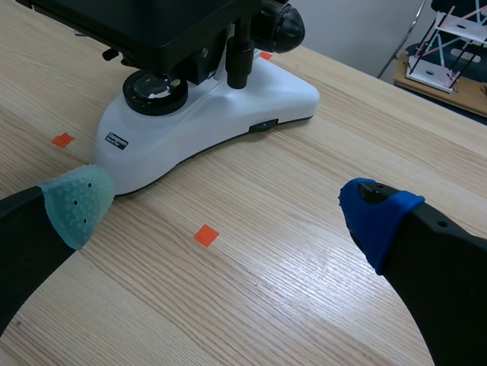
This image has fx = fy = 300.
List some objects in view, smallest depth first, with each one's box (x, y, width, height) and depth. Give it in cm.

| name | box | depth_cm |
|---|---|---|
| orange tape square | [194, 224, 25, 24] | 31.0 |
| white microscope | [18, 0, 302, 195] | 32.8 |
| orange tape square | [51, 133, 23, 15] | 35.8 |

